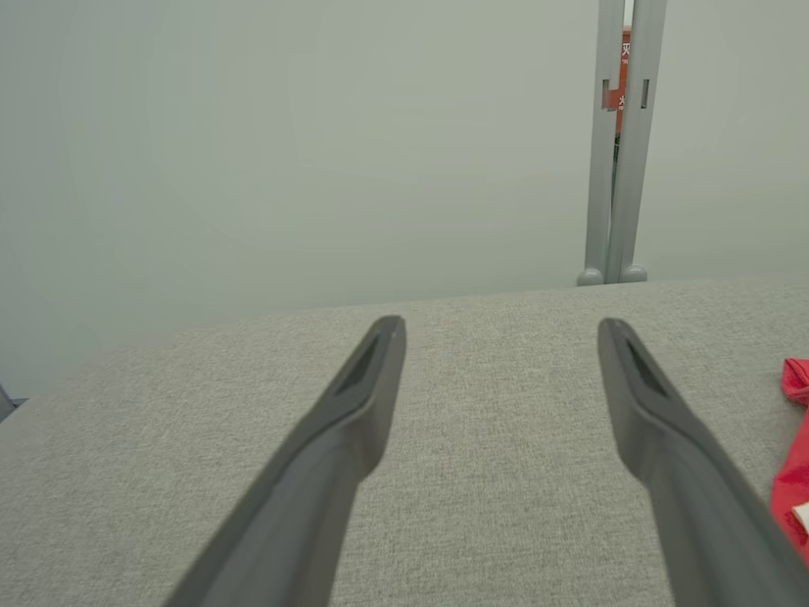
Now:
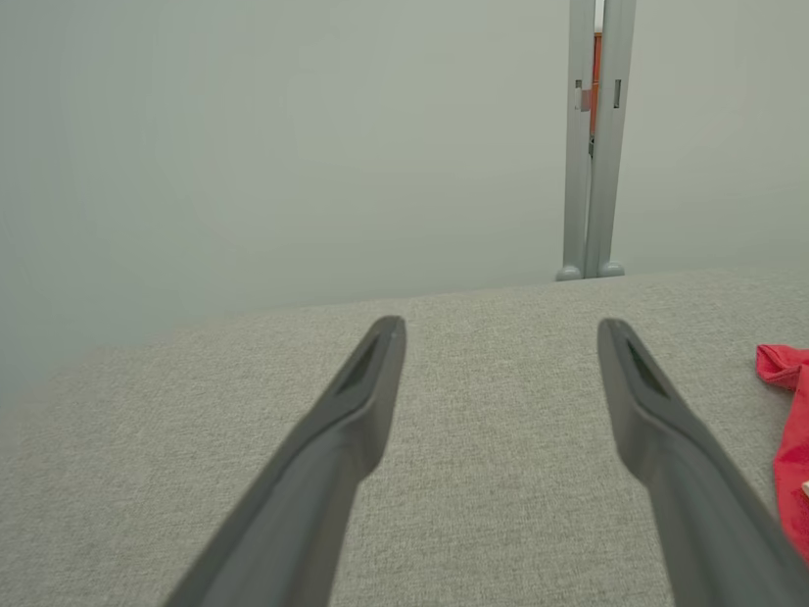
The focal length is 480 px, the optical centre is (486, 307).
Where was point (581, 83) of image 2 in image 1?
[608, 83]
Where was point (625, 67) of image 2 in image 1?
[653, 66]
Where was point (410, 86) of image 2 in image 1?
[435, 85]
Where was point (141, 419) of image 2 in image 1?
[165, 421]
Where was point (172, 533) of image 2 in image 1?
[198, 543]
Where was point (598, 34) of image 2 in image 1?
[627, 33]
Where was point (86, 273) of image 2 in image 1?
[108, 268]
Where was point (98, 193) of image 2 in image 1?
[121, 189]
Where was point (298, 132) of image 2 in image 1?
[320, 131]
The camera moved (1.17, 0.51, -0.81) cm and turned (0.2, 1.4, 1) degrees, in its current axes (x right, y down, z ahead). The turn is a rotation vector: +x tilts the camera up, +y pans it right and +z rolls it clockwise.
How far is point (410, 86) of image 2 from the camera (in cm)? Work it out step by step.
Match in image 1: (435, 85)
Lens distortion: small
With the camera's turn undone = (435, 85) rotated by (-0.2, -1.4, -1) degrees = (419, 87)
Shift in x = 419 − 410 = 9 px, too small to triangulate
Depth by eye ≈ 59.2 cm
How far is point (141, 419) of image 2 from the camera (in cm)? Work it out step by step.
Match in image 1: (165, 421)
Lens distortion: small
With the camera's turn undone = (165, 421) rotated by (-0.2, -1.4, -1) degrees = (150, 431)
Shift in y = 431 − 419 = 12 px
Pixels from centre = 431 − 307 = 124 px
Depth = (focal length × move down − pixels from centre × move ahead) ÷ shift = (480 × 0.51 − 124 × (-0.81)) ÷ 12 = (244.8 − (-100.44)) ÷ 12 = 345.24 ÷ 12 = 28.8 cm
